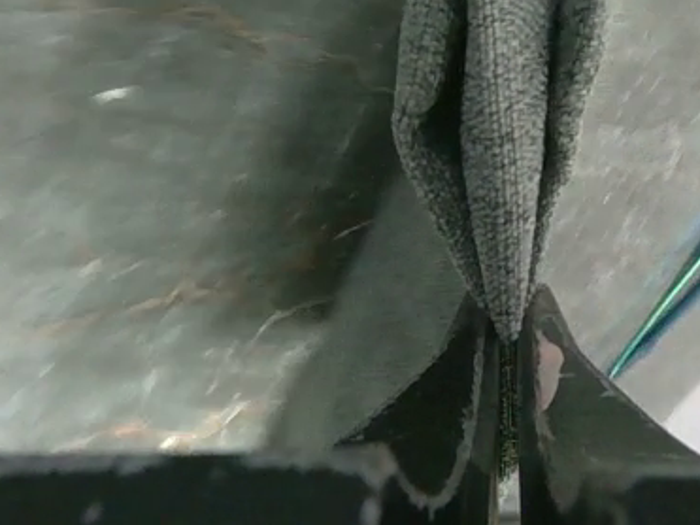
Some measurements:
What's the depth to the point at (259, 269)? (Unit: mm) Leave out the unit. Answer: 295
Could you estimate how far the point at (619, 448) is from the camera? (Unit: mm) Leave out the unit. Answer: 75
please estimate depth for the point at (389, 146)
(Unit: mm) Leave out the unit. Answer: 289
